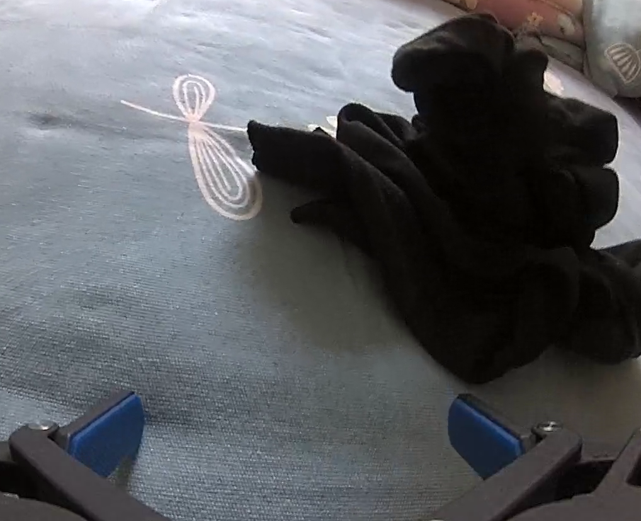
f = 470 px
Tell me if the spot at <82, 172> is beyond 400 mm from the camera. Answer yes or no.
No.
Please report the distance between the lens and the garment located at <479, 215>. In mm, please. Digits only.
222
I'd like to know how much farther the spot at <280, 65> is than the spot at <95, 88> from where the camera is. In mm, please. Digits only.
98
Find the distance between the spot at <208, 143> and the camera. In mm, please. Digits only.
248
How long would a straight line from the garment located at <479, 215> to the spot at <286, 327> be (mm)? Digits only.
111
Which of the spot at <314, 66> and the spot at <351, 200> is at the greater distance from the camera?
spot at <314, 66>
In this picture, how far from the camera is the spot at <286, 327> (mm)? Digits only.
184
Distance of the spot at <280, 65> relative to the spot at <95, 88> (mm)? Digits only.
151
